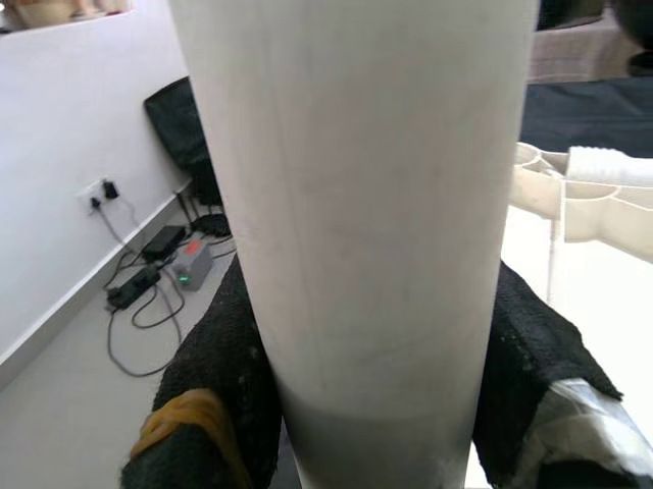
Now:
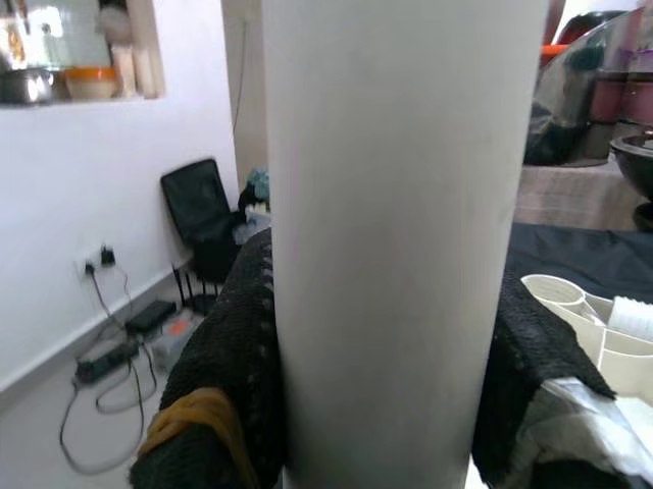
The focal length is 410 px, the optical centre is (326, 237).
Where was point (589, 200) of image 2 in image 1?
[583, 61]
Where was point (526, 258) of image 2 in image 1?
[530, 108]
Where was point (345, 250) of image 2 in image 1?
out of view
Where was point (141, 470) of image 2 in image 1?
on the gripper
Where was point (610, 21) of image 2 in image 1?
out of view
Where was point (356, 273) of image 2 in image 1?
out of view
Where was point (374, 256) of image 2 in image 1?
out of view
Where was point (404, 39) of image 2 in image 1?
out of view
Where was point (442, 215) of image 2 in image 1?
out of view
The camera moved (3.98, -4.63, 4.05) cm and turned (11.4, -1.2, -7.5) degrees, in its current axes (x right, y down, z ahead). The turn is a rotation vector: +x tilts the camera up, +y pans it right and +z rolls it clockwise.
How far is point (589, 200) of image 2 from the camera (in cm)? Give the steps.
Same point in image 1: (583, 61)
Lens distortion: small
With the camera's turn undone = (583, 61) rotated by (-11.4, 1.2, 7.5) degrees = (596, 182)
Parallax in y = 182 - 200 = -18 px
Pixels from centre = 182 - 237 = -55 px
Depth = (focal length * move down - pixels from centre * move ahead) / parallax = (410 * (-4.63) - (-55) * 4.05) / (-18) = (-1898.3 - (-222.75)) / (-18) = -1675.55 / (-18) = 93.1 cm
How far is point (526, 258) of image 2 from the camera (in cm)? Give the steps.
Same point in image 1: (530, 108)
Lens distortion: small
With the camera's turn undone = (530, 108) rotated by (-11.4, 1.2, 7.5) degrees = (543, 219)
Parallax in y = 219 - 258 = -39 px
Pixels from centre = 219 - 237 = -18 px
Depth = (focal length * move down - pixels from centre * move ahead) / parallax = (410 * (-4.63) - (-18) * 4.05) / (-39) = (-1898.3 - (-72.9)) / (-39) = -1825.4 / (-39) = 46.8 cm
